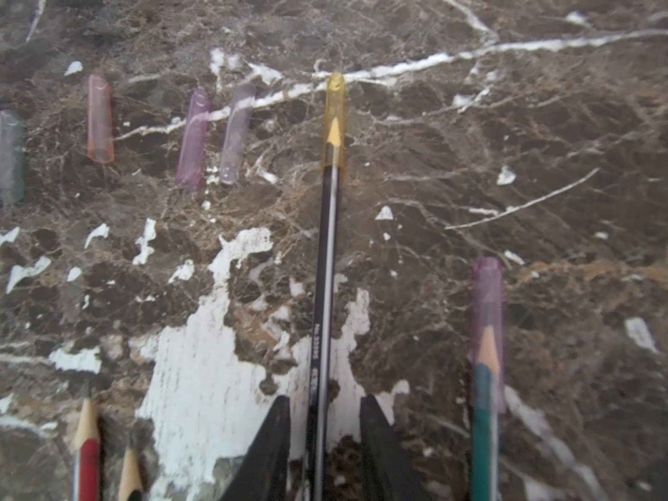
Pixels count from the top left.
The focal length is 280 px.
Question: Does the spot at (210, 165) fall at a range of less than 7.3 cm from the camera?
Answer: No.

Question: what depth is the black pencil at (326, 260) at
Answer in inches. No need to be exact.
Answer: 4

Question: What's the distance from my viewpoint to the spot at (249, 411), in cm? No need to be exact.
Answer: 10

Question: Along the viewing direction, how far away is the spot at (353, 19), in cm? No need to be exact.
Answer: 15

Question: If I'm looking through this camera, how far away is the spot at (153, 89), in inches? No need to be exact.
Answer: 6

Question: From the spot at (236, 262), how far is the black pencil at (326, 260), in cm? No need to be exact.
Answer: 4

